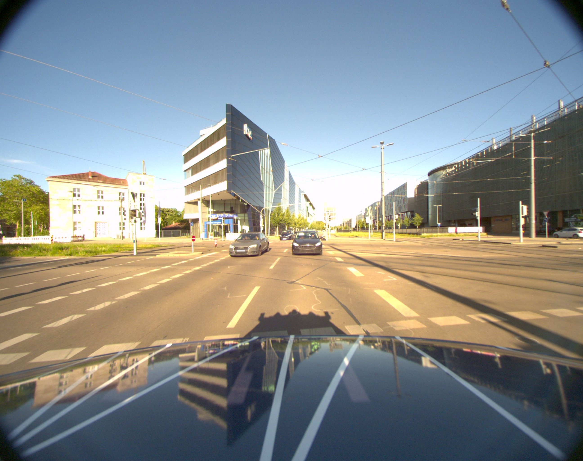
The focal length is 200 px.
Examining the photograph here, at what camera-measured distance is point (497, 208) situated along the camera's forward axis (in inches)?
2060

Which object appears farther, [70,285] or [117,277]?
[117,277]

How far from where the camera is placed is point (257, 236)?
1320 cm

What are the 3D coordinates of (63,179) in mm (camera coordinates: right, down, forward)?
(-46337, -10701, 41483)

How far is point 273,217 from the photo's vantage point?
42.6m

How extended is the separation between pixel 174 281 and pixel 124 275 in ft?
9.65

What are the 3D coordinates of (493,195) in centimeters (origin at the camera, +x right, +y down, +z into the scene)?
(5316, -980, 5431)

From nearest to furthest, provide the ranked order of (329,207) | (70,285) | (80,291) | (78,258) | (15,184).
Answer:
1. (80,291)
2. (70,285)
3. (78,258)
4. (329,207)
5. (15,184)

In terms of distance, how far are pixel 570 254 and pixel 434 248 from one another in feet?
20.7

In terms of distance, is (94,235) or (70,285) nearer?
(70,285)

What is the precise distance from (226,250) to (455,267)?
14822mm

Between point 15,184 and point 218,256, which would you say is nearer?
point 218,256

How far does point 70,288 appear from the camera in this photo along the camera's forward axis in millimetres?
6634

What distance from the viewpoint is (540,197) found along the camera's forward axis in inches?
1641

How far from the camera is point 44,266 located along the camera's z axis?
11270 mm

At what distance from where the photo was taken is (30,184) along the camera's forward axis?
57.5 metres

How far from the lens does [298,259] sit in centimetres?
1138

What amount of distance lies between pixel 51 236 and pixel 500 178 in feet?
337

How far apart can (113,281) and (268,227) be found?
43993 mm

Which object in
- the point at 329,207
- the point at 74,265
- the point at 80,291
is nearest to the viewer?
the point at 80,291

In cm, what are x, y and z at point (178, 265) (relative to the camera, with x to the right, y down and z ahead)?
(-570, 164, 1021)

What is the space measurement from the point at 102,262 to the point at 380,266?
50.4 feet

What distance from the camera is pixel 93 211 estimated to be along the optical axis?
44693mm
